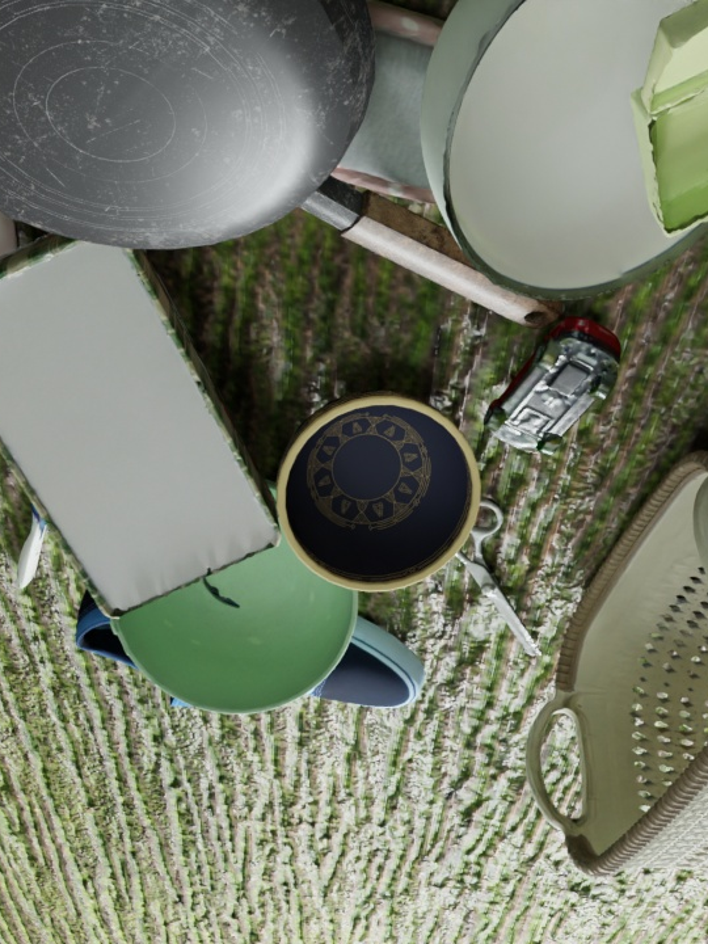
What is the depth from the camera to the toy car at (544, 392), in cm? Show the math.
Edges: (604, 326), (513, 447)
Actual size across the view ≈ 7.9 cm
Apparent size = √((604 - 513)² + (447 - 326)²) = 151 px
Focal length ≈ 1200 px
Distance = focal length · actual size / apparent size = 1200 · 7.9 / 151 = 62.8 cm
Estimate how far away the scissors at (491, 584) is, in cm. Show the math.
Edges: (486, 498), (527, 654)
Actual size across the view ≈ 10.3 cm
Apparent size = √((527 - 486)² + (654 - 498)²) = 161 px
Distance = focal length · actual size / apparent size = 1200 · 10.3 / 161 = 76.8 cm
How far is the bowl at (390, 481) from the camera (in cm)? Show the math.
Edges: (276, 493), (480, 493)
Actual size across the view ≈ 11.6 cm
Apparent size = 480 - 276 = 204 px
Distance = focal length · actual size / apparent size = 1200 · 11.6 / 204 = 68.2 cm
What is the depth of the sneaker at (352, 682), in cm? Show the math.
Edges: (76, 616), (423, 671)
Actual size across the view ≈ 24.0 cm
Apparent size = √((423 - 76)² + (671 - 616)²) = 351 px
Distance = focal length · actual size / apparent size = 1200 · 24.0 / 351 = 82.1 cm
